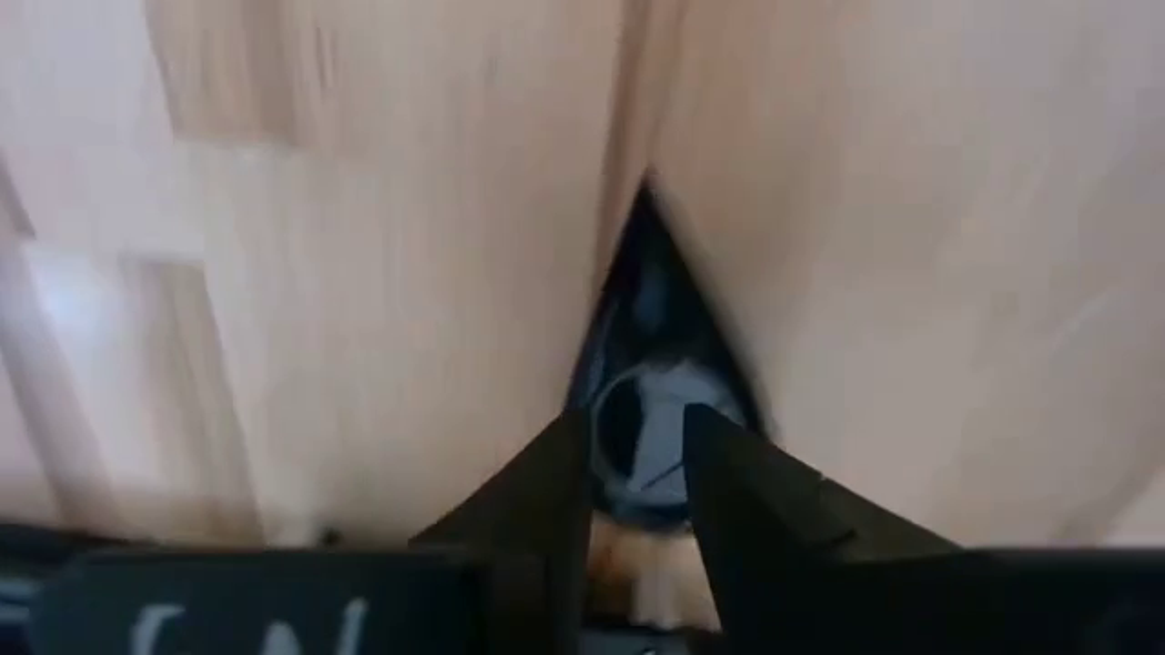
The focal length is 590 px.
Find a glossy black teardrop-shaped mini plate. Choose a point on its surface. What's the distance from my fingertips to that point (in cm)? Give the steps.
Where the fingertips would meet: pixel (641, 436), depth ≈ 11.0 cm
Glossy black teardrop-shaped mini plate: pixel (658, 364), depth ≈ 13.1 cm
Ahead = object depth − fingertip depth = 13.1 − 11.0 = 2.1 cm
Right of the fingertips ≈ 0.6 cm
Down from the fingertips ≈ -1.2 cm
Total distance = √(ahead² + right² + down²) = √(2.1² + 0.6² + (-1.2)²) = 2.5 cm
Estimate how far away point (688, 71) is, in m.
0.109
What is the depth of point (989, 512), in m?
0.149
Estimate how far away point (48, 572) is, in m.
0.175
